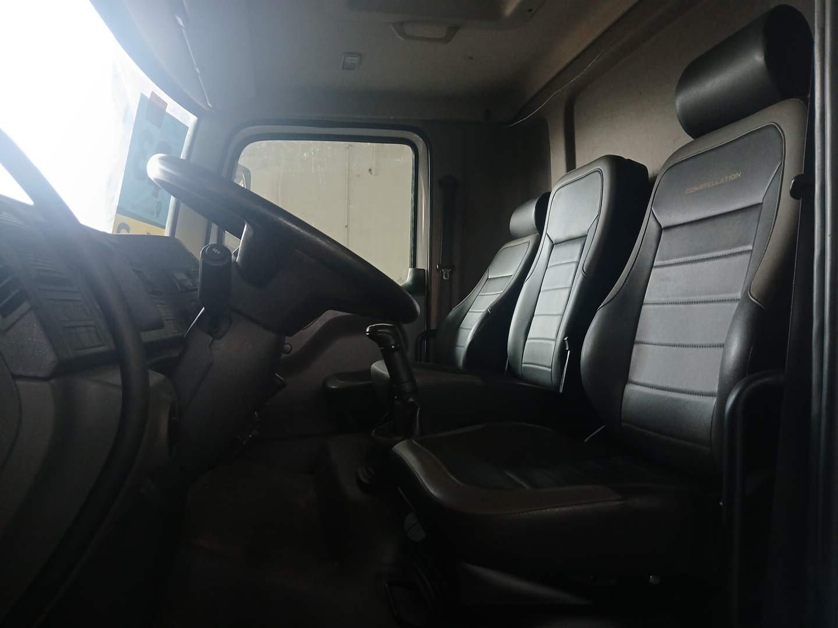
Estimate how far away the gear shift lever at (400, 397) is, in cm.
137.5
